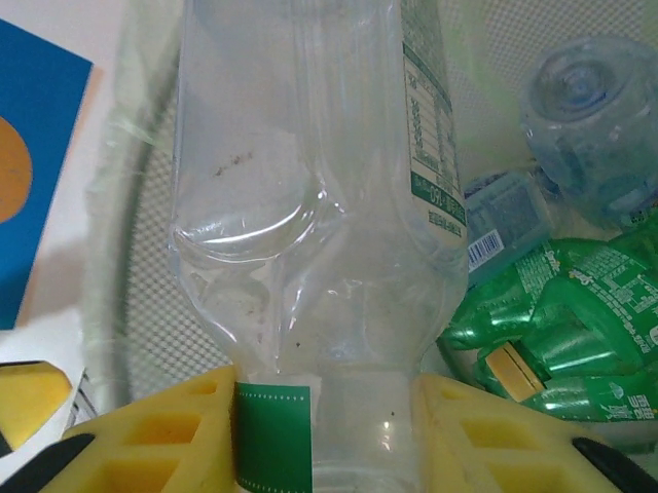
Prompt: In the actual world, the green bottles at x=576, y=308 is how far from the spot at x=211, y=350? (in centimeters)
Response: 18.9 cm

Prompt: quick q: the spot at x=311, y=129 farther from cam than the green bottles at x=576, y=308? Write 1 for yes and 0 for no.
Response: 0

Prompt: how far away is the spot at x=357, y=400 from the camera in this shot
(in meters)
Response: 0.071 m

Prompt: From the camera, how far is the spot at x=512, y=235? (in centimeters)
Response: 25.8 cm

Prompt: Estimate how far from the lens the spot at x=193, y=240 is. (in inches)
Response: 3.5 in

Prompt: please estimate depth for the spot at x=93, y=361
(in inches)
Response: 5.7 in

